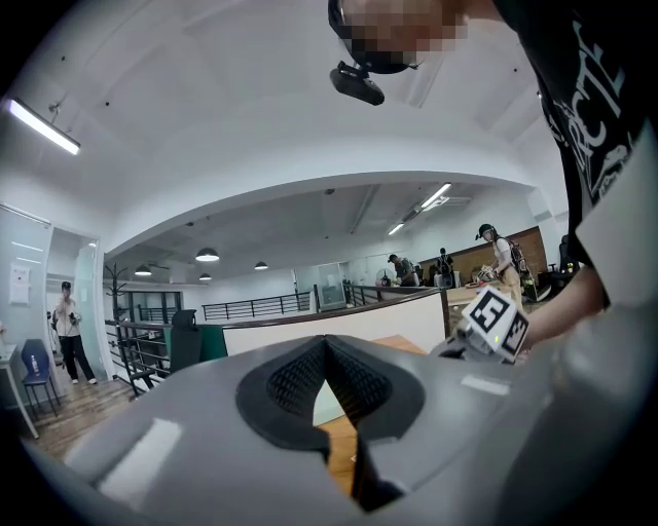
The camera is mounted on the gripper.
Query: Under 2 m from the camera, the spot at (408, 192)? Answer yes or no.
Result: No
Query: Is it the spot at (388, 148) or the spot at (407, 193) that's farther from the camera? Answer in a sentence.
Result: The farther one is the spot at (407, 193).
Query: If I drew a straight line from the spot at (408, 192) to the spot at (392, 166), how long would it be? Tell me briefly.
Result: About 3.78 m, straight-line.
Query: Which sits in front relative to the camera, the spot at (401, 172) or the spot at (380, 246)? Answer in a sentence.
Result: I'd say the spot at (401, 172).
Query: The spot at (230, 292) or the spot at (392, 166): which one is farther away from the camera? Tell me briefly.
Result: Looks like the spot at (230, 292).
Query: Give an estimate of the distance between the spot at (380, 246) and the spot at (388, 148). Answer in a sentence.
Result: I'd say 5.25 m.
